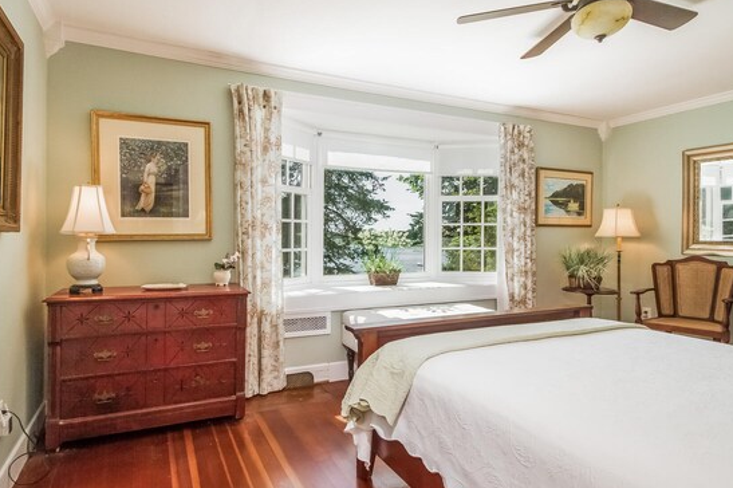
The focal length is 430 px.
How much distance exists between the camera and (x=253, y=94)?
10.2 ft

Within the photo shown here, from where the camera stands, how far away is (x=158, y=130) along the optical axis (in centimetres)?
286

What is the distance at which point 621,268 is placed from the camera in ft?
15.8

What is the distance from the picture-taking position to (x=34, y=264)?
2.36 meters

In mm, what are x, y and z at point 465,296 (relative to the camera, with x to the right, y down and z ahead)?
(958, 517, 4239)

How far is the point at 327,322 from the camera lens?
357cm

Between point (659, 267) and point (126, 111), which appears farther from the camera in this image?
point (659, 267)

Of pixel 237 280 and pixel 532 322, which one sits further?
pixel 237 280

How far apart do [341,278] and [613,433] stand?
3.14 meters

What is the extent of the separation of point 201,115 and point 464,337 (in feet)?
7.64

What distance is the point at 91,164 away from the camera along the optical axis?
2.68m

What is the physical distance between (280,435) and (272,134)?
6.80 ft

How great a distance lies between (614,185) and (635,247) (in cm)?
71

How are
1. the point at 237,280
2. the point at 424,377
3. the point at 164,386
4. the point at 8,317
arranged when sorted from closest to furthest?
the point at 424,377 → the point at 8,317 → the point at 164,386 → the point at 237,280

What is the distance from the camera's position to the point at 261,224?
314 cm

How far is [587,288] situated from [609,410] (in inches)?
132

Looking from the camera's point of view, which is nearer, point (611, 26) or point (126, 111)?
point (611, 26)

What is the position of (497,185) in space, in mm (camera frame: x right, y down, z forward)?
(1374, -612, 4613)

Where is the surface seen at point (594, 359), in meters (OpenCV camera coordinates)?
(0.92, 0.47, 1.79)

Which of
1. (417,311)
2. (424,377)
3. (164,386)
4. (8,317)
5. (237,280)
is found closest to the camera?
(424,377)

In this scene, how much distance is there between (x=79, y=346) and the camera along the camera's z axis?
2.26 m

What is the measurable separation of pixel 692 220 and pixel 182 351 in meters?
4.58

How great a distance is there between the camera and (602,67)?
3.36 meters
